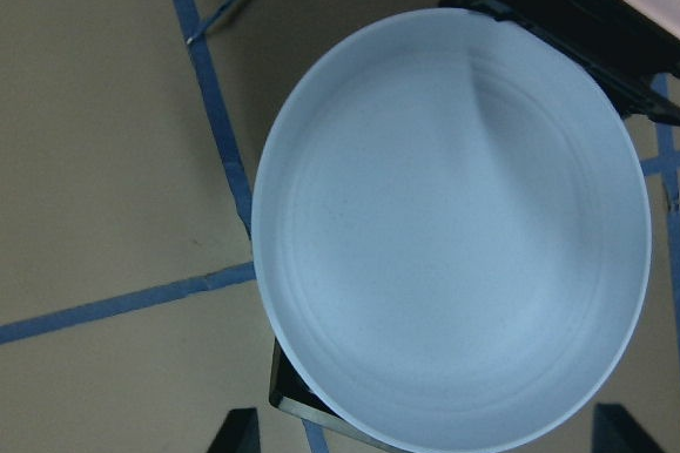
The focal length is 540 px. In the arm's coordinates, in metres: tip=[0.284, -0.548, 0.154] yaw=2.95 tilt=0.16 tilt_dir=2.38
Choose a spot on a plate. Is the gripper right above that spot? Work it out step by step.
Plate: at (452, 214)
Spot straight below the gripper: (374, 295)
Error right in the image ≈ 0.041 m
Error up in the image ≈ 0.039 m
Image right, in the arm's axes = (cos(yaw), sin(yaw)) = (cos(2.95), sin(2.95)) = (-0.982, 0.190)
Image up, in the arm's axes = (-sin(yaw), cos(yaw)) = (-0.190, -0.982)
Move = error right · image right + error up · image up = 0.041 · (-0.982, 0.190) + 0.039 · (-0.190, -0.982) = (-0.048, -0.031) m
Target = tip + move = (0.284, -0.548) + (-0.048, -0.031) = (0.236, -0.579) m
Length of the move = √((-0.048)² + (-0.031)²) = 0.057 m
Lined up (within 0.02 m)? 0.057 ≥ 0.02, so no
